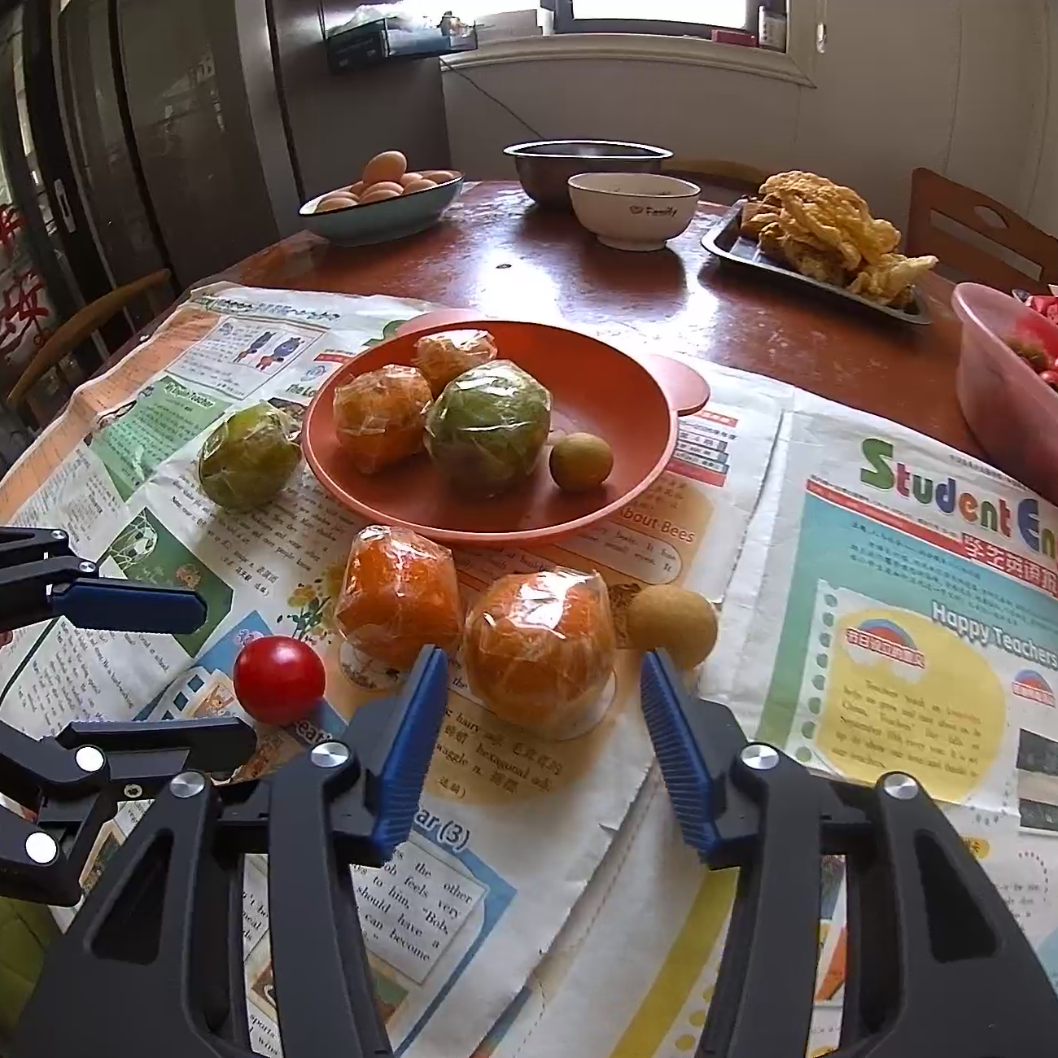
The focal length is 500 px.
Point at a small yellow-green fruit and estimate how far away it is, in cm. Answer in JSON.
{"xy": [673, 618], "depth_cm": 13.6}
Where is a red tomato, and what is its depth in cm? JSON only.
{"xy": [275, 670], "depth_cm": 12.8}
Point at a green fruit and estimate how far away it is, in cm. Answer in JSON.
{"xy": [248, 456], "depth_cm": 17.6}
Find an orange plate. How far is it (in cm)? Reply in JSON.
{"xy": [605, 395], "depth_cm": 21.5}
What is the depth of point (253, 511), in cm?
19.8
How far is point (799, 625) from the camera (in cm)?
15.4
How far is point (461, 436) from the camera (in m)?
0.167
